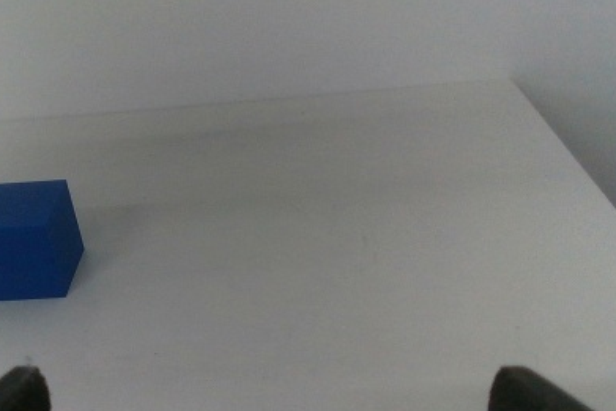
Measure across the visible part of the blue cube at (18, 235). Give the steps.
True span ~ 6.9 cm
Endpoints: (15, 183), (22, 297)
Apparent span = sqrt((22 - 15)**2 + (297 - 183)**2) = 114 px
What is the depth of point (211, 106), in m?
0.646
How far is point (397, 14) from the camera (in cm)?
60.4
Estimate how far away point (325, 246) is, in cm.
44.1
